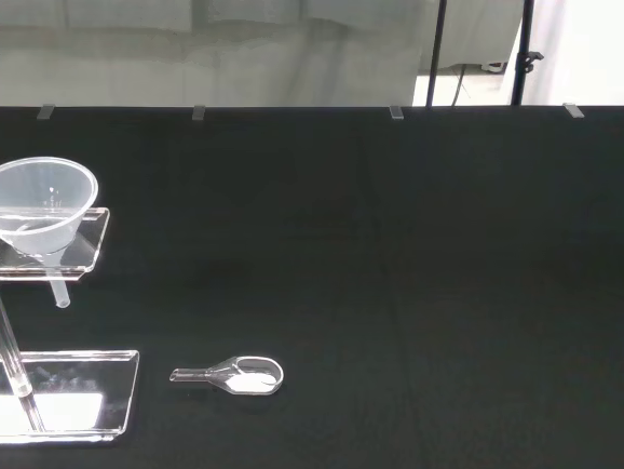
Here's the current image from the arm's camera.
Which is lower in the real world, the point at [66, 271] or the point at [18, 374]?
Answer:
It's the point at [18, 374].
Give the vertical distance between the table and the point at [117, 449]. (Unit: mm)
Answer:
Its height is 0 mm.
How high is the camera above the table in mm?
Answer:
It's 492 mm up.
